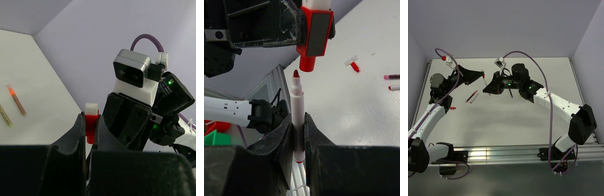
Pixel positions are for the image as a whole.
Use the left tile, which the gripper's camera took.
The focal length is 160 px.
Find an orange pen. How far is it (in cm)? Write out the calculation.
Pixel: (16, 99)
Endpoints: (7, 84), (25, 115)
Span in the image = sqrt((25 - 7)^2 + (115 - 84)^2) = 36 px
True span: about 12.2 cm
Distance = focal length * true span / span in the image = 160 * 12.2 / 36 = 54.2 cm
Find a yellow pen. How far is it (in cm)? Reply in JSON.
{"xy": [0, 108], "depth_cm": 46.1}
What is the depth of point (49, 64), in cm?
83.2
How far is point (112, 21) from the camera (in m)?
0.764
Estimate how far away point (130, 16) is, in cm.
74.0
